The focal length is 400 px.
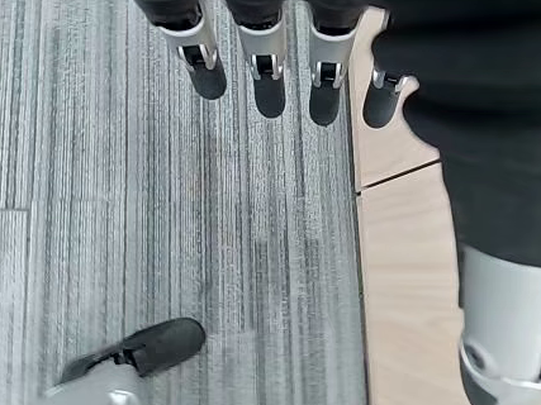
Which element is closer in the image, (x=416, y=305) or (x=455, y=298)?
(x=455, y=298)

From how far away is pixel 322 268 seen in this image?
0.680 meters

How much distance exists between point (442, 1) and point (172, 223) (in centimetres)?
58.0

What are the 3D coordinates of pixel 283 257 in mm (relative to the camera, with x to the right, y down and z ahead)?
(22, 93, 658)

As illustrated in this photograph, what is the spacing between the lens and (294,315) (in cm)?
65.0

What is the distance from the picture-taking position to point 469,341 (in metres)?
0.079

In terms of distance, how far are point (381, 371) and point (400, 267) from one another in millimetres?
185

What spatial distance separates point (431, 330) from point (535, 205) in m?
0.530

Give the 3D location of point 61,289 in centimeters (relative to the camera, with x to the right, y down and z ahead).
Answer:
(-27.7, 11.7, 54.6)

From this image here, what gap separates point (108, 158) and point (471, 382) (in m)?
0.586

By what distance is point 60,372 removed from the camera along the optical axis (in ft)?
1.742

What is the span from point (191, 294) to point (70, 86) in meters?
0.345

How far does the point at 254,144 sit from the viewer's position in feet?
2.189

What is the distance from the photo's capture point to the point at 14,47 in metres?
0.574

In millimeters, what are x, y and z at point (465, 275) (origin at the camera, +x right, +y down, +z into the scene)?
(38, 14, 73)

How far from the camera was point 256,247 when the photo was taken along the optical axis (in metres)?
0.644

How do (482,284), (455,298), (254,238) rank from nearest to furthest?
(482,284) → (455,298) → (254,238)

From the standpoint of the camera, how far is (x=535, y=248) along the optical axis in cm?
5.9

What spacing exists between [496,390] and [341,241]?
629 mm

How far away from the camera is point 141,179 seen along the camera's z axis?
1.968ft

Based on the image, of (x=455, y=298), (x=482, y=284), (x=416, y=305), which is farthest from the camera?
(x=416, y=305)

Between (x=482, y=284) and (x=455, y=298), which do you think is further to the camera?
(x=455, y=298)

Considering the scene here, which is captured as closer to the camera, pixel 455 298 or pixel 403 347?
pixel 455 298
